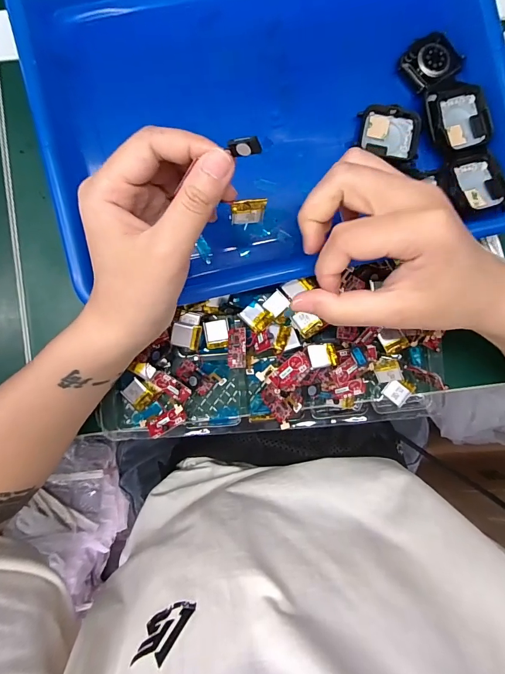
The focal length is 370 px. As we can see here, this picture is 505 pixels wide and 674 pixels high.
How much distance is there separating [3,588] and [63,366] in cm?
14.9

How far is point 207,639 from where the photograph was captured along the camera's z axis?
20.1cm

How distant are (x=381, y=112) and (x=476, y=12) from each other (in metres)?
0.095

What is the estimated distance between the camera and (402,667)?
0.187 metres

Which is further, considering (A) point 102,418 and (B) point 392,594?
(A) point 102,418

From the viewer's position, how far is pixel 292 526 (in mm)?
289

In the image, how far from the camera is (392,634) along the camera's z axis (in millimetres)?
202

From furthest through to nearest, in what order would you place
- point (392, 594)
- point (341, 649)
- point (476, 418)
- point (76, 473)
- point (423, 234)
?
1. point (76, 473)
2. point (476, 418)
3. point (392, 594)
4. point (341, 649)
5. point (423, 234)

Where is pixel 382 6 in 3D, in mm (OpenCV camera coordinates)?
(101, -256, 276)

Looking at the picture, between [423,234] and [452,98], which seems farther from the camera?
[452,98]

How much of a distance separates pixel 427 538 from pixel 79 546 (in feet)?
2.439

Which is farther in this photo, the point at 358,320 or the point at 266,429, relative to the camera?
the point at 266,429

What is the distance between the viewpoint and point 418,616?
0.681 feet

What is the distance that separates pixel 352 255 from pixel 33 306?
251mm

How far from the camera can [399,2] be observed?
0.274 metres

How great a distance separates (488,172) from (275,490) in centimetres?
30.4

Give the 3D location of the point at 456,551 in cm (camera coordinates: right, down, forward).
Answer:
(13.2, 13.8, 24.5)

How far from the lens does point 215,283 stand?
276mm

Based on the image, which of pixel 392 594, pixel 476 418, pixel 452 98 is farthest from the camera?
pixel 476 418

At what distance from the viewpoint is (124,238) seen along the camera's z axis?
18.1cm

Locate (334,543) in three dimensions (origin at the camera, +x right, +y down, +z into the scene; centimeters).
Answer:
(5.9, 14.8, 27.2)

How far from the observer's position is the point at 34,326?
294 mm

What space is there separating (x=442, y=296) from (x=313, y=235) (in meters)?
0.074
